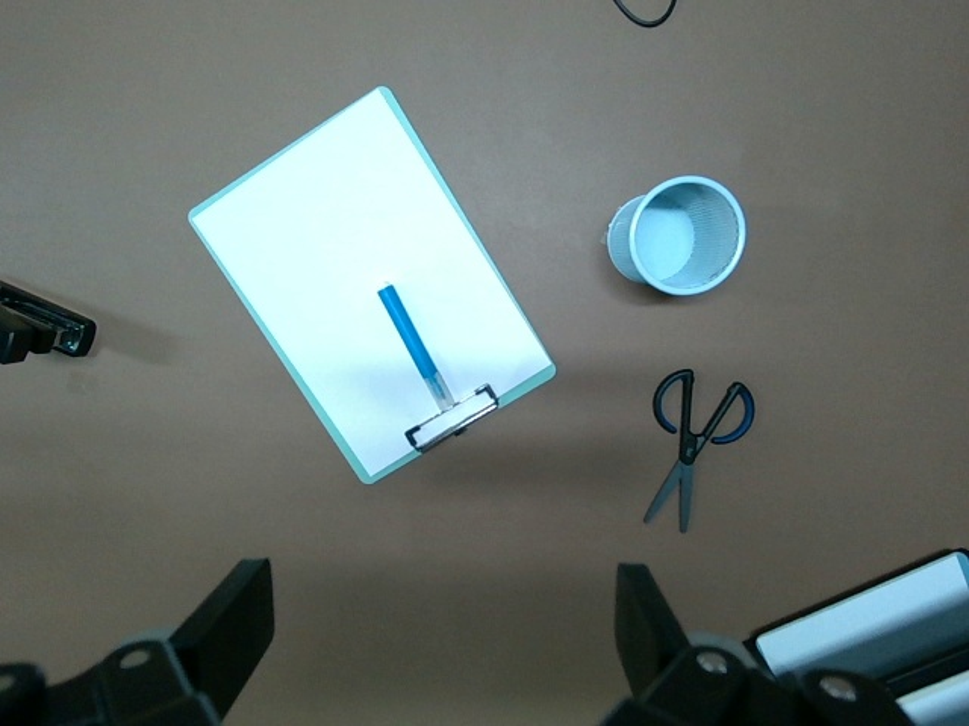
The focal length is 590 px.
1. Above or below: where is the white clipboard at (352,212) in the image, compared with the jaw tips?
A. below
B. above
B.
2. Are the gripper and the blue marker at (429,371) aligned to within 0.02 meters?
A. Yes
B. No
B.
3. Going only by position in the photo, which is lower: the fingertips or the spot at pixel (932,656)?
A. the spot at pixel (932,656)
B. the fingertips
A.
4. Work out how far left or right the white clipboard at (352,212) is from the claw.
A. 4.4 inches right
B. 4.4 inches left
B.
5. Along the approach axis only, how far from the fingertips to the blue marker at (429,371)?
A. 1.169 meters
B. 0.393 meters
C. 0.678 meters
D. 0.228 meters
B.
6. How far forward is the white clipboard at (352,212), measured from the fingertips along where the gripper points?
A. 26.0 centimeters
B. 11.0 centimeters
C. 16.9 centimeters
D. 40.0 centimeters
D.
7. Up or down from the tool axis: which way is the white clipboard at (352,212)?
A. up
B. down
A.
